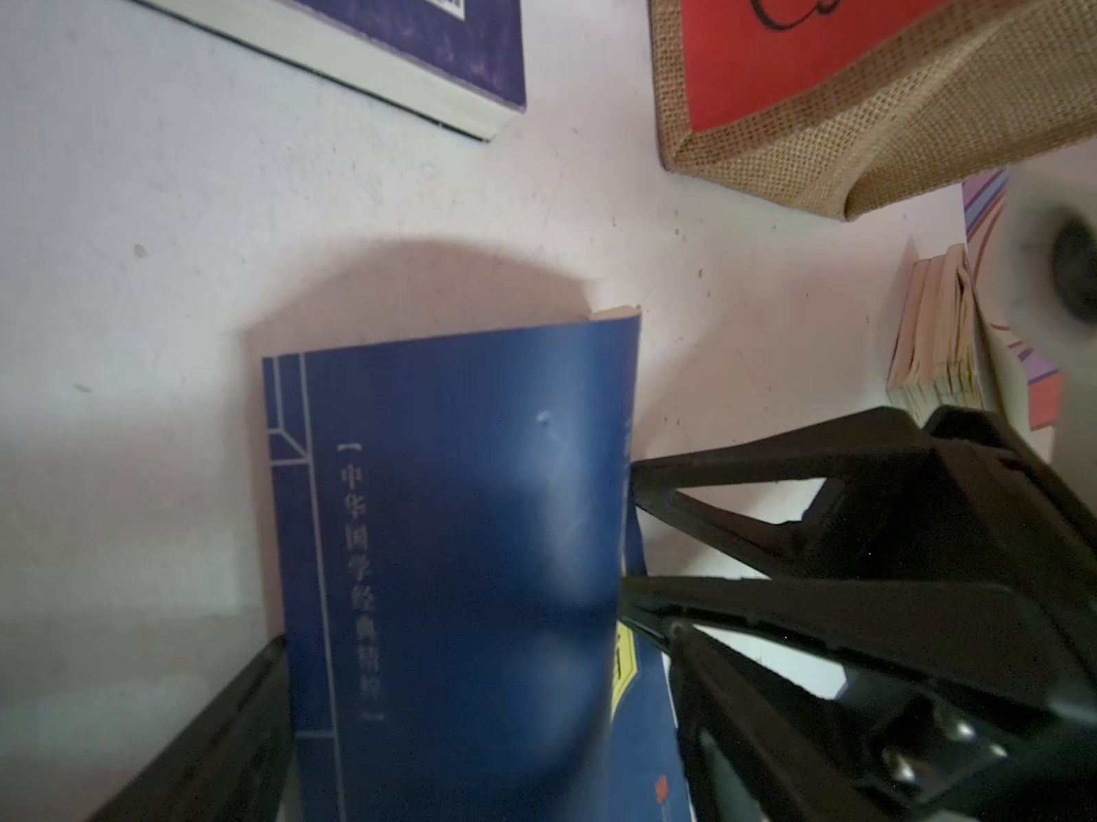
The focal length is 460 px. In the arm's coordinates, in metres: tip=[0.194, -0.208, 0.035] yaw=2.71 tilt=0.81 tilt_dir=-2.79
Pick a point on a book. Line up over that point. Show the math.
Book: pixel (421, 50)
Spot straight below the gripper: (482, 663)
Gap right in the picture ≈ -0.013 m
Gap up in the picture ≈ 0.121 m
Picture right, in the arm's axes = (cos(yaw), sin(yaw)) = (cos(2.71), sin(2.71)) = (-0.908, 0.418)
Picture up, in the arm's axes = (-sin(yaw), cos(yaw)) = (-0.418, -0.908)
Move = gap right * picture right + gap up * picture up = -0.013 * (-0.908, 0.418) + 0.121 * (-0.418, -0.908) = (-0.039, -0.115) m
New position = tip + move = (0.194, -0.208) + (-0.039, -0.115) = (0.155, -0.323) m
Length of the move = sqrt((-0.039)^2 + (-0.115)^2) = 0.121 m
Lined up already (within 0.02 m)? 0.121 >= 0.02, so no
